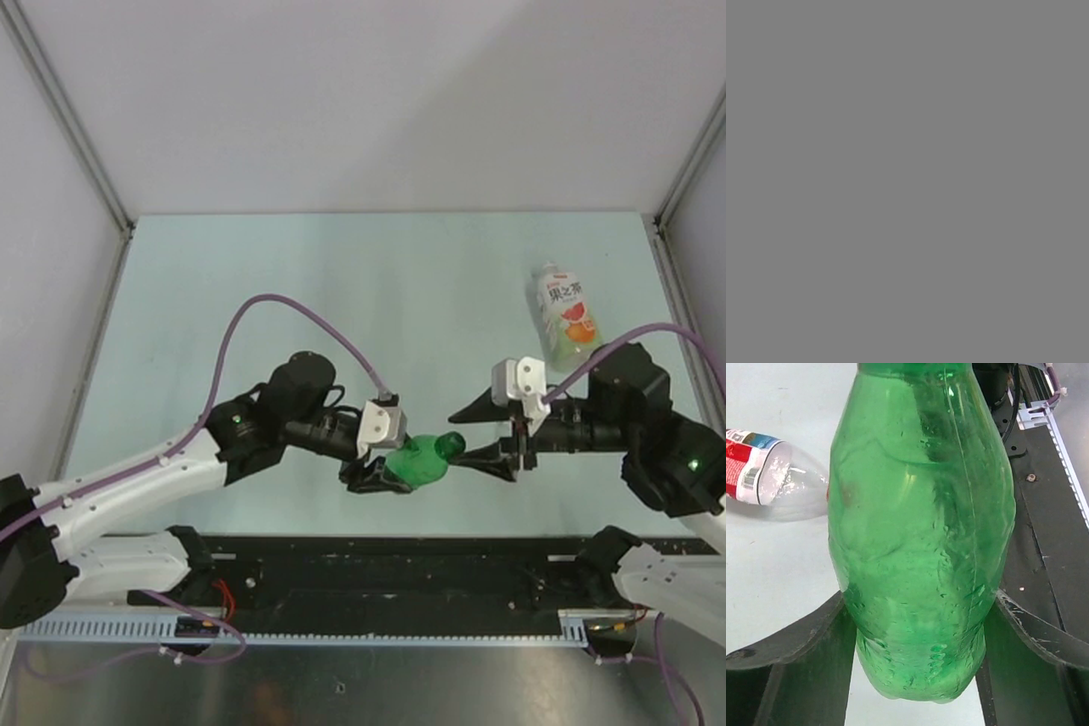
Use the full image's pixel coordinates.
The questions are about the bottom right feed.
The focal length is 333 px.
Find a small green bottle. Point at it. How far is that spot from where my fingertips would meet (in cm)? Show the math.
Where the fingertips would meet: pixel (922, 591), depth ≈ 14.9 cm
Small green bottle: pixel (919, 516), depth ≈ 8.5 cm
Ahead = object depth - fingertip depth = 8.5 - 14.9 = -6.4 cm
Right of the fingertips ≈ 0.0 cm
Down from the fingertips ≈ -2.7 cm
Straight-line distance = √(ahead² + right² + down²) = √((-6.4)² + 0.0² + (-2.7)²) = 6.9 cm
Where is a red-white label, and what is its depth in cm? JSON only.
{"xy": [755, 473], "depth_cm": 33.9}
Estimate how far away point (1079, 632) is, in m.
0.315
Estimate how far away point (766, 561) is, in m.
0.352
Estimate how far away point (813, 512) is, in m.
0.370
